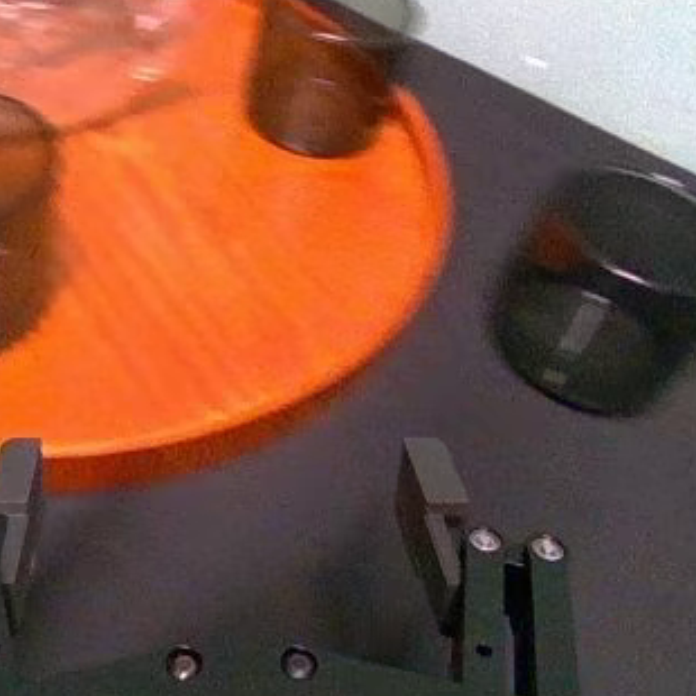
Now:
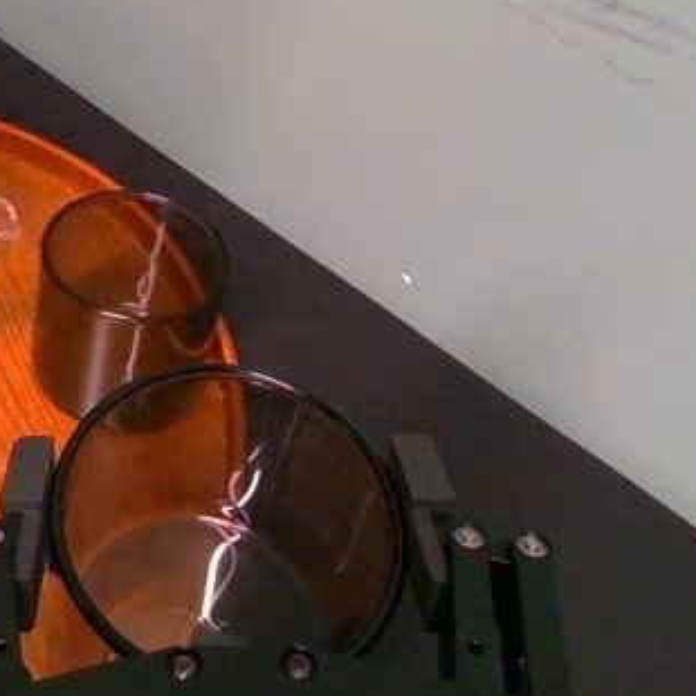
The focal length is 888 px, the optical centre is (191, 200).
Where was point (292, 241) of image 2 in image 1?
[423, 46]
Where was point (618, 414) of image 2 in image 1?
out of view
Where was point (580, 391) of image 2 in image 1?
out of view
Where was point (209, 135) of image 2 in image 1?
out of view
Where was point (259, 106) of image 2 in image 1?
out of view
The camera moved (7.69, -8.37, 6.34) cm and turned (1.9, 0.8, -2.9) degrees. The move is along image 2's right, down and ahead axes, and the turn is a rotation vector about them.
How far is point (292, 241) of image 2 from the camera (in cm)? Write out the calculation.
Match in image 1: (423, 46)
Lens distortion: small
Without the rotation = (423, 46) rotated by (-1.9, -0.8, 2.9) degrees = (415, 88)
Shift in y = 88 - 241 = -153 px
Pixels from centre = 88 - 200 = -112 px
Depth = (focal length * move down - pixels from centre * move ahead) / shift = (888 * (-8.37) - (-112) * 6.34) / (-153) = (-7432.56 - (-710.08)) / (-153) = -6722.48 / (-153) = 43.9 cm
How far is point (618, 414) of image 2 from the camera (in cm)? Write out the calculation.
Match in image 1: out of view, so can't triangulate
Depth by eye ~ 34.9 cm
